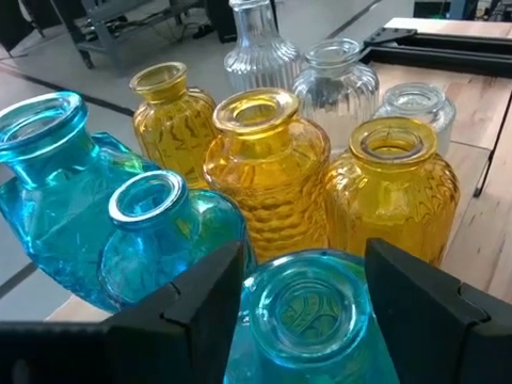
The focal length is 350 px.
1. If only the left half of the picture were kept, would the yellow vase near (393, 192) be cropped out? Format: JSON
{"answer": "yes"}
2. Suppose the yellow vase near (393, 192) slid a tiny bit right within the picture. Would its on-screen distance from the blue vase near (73, 165) grow? Format: JSON
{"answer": "yes"}
